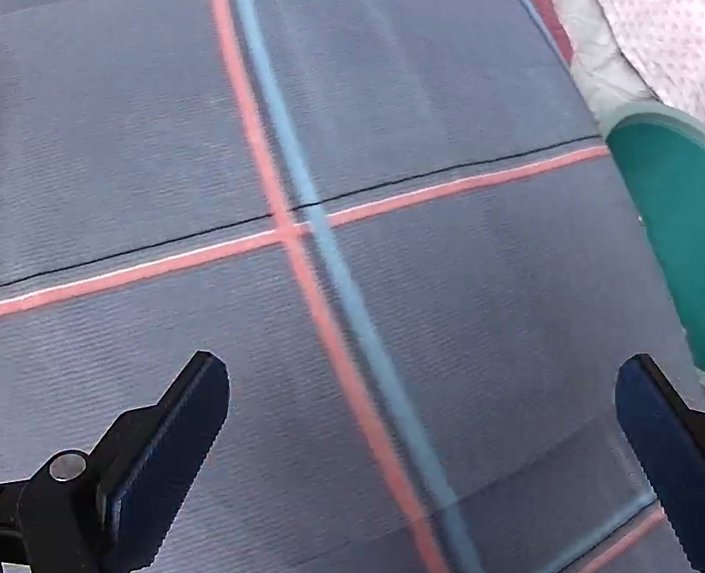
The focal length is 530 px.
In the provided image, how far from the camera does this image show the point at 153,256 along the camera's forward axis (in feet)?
0.54

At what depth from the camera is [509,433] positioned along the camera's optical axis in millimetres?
175

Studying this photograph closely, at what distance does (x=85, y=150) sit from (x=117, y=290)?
5.4cm

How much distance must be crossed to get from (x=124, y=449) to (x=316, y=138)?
14.2 centimetres

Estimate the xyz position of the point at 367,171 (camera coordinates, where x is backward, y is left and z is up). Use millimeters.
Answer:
(-196, -5, 43)

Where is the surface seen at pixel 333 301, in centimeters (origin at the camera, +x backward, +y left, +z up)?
(-17.6, 0.6, -0.5)

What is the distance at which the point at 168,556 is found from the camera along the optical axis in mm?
137

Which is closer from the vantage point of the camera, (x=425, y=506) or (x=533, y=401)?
(x=425, y=506)

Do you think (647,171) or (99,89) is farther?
(647,171)

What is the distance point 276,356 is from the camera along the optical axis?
0.17 metres

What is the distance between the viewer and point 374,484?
6.25 inches

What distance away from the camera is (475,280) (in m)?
0.19

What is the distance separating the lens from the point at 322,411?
0.535ft

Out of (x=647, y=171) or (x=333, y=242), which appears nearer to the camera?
(x=333, y=242)

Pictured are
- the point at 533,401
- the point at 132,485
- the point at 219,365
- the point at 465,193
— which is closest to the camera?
the point at 132,485

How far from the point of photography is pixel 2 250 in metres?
0.15

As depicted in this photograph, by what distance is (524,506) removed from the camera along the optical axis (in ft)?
0.55

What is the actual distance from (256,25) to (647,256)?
207mm

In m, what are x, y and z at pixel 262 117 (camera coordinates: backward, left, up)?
(-0.192, 0.035, 0.063)

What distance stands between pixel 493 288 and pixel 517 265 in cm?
1.6

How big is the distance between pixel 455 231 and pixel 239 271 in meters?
0.08

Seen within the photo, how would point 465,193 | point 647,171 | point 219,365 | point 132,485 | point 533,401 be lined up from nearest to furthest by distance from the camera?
point 132,485 → point 219,365 → point 533,401 → point 465,193 → point 647,171

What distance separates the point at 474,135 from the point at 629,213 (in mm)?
87
